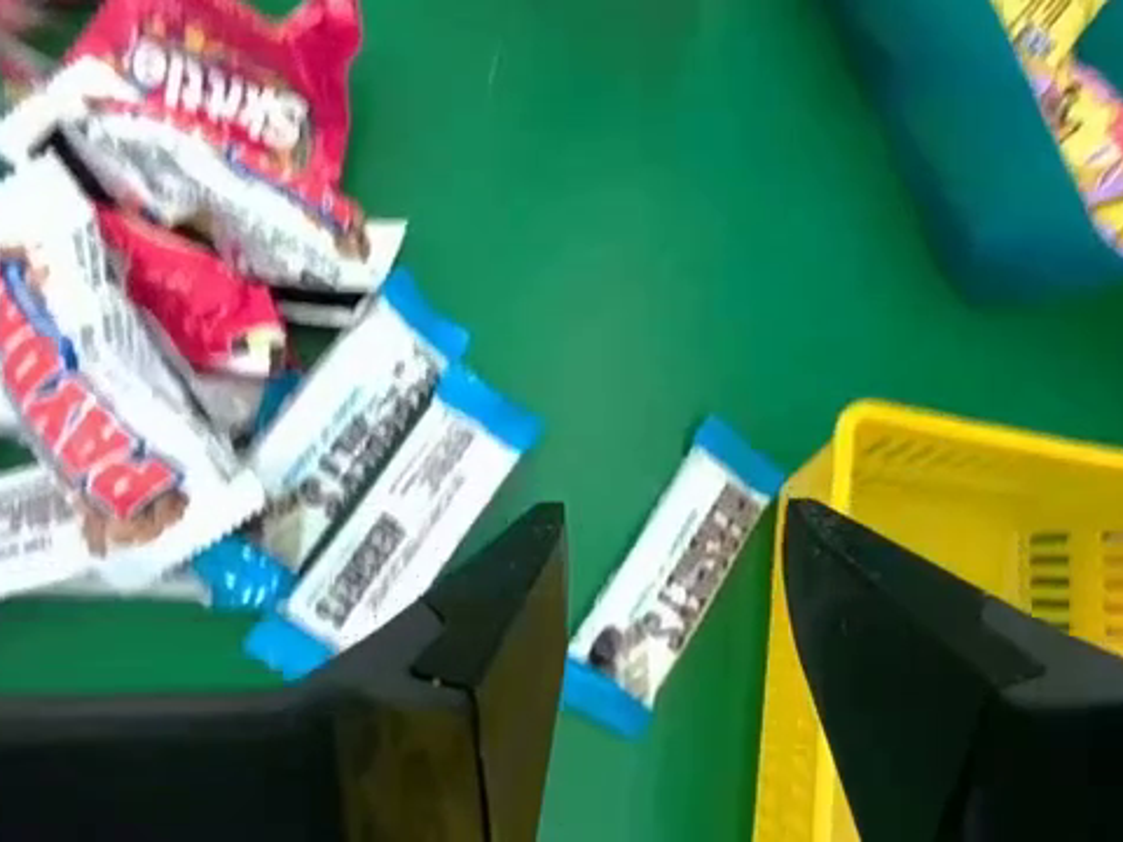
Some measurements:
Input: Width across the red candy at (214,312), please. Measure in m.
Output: Probably around 0.022 metres.
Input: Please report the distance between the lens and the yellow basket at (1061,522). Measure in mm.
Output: 243 millimetres or so.
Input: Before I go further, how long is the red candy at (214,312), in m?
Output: That's around 0.051 metres.
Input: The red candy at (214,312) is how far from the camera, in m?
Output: About 0.195 metres.
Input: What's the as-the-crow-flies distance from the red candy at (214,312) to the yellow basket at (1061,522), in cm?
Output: About 25.9 centimetres apart.
